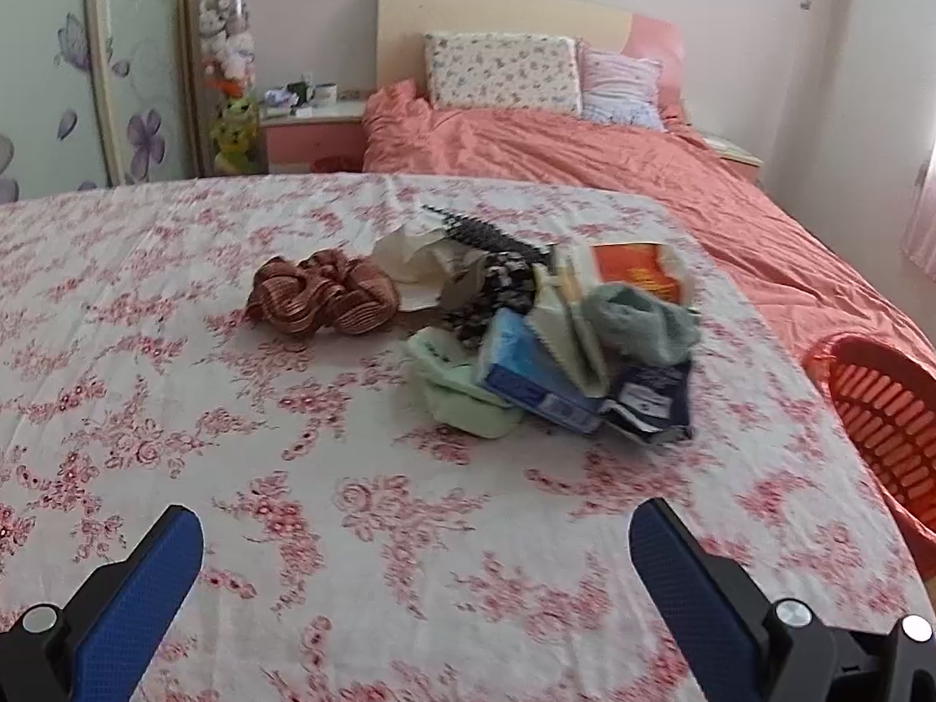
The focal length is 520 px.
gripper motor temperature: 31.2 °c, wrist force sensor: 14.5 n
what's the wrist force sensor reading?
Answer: 14.5 n
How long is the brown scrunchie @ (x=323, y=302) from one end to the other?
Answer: roughly 9.8cm
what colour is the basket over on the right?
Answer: reddish orange
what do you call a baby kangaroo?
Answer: a baby kangaroo is called a joey.
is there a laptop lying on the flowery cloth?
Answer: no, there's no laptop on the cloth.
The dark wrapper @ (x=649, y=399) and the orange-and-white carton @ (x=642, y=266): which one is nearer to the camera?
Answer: the dark wrapper
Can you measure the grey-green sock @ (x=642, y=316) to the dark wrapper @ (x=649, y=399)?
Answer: roughly 4.8cm
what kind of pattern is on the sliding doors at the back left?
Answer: they have purple flowers and a butterfly on them.
